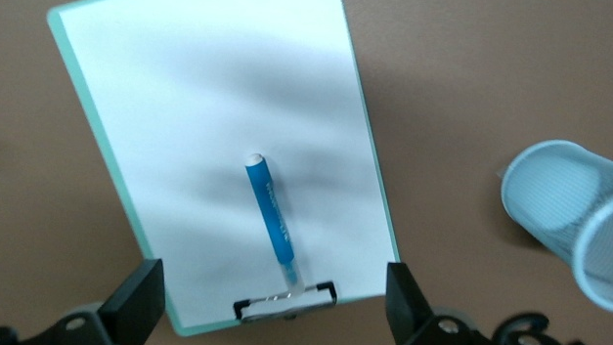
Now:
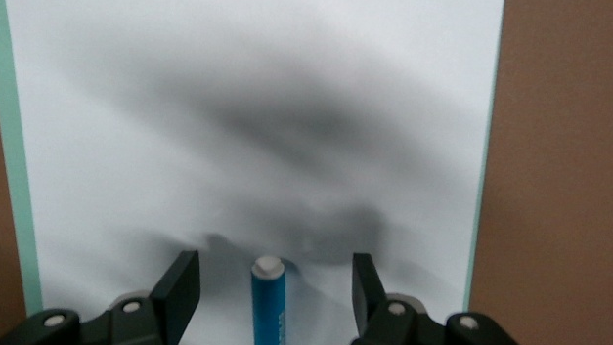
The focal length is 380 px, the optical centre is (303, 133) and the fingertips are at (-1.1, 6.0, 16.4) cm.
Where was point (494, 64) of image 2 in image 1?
[344, 15]
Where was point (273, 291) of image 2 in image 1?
[258, 171]
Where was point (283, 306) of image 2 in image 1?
[268, 179]
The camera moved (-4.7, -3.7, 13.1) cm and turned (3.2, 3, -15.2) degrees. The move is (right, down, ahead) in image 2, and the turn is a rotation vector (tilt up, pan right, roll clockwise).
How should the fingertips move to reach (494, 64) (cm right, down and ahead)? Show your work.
Match in image 1: (344, 15)
Lens distortion: small
Corrected for the turn = (344, 15) rotated by (-3.2, -3, 15.2) degrees = (350, 50)
Disparity in x = 350 - 494 = -144 px
Pixels from centre = 350 - 303 = 47 px
Depth = (focal length * move right - pixels from centre * move ahead) / disparity = (380 * (-4.7) - 47 * 13.1) / (-144) = (-1786 - 615.7) / (-144) = -2401.7 / (-144) = 16.7 cm
Right of the camera = (x - centre x) * depth / focal length = (494 - 303) * 16.7 / 380 = 8.4 cm
Down from the camera = (y - centre y) * depth / focal length = (64 - 133) * 16.7 / 380 = -3.0 cm
Offset = (right, down, depth) - fingertips = (8.4, -3.0, 16.7) - (-1.1, 6.0, 16.4) = (9.5, -9.0, 0.3) cm
Between the fingers? no
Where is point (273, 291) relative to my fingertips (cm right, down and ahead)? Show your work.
Match in image 1: (258, 171)
Lens distortion: small
Corrected for the turn = (258, 171) rotated by (-3.2, -3, 15.2) degrees = (226, 177)
Disparity in y = 177 - 291 = -114 px
Pixels from centre = 177 - 133 = 44 px
Depth = (focal length * move down - pixels from centre * move ahead) / disparity = (380 * (-3.7) - 44 * 13.1) / (-114) = (-1406 - 576.4) / (-114) = -1982.4 / (-114) = 17.4 cm
Right of the camera = (x - centre x) * depth / focal length = (273 - 303) * 17.4 / 380 = -1.4 cm
Down from the camera = (y - centre y) * depth / focal length = (291 - 133) * 17.4 / 380 = 7.2 cm
Offset = (right, down, depth) - fingertips = (-1.4, 7.2, 17.4) - (-1.1, 6.0, 16.4) = (-0.3, 1.2, 1.0) cm
Between the fingers? maybe
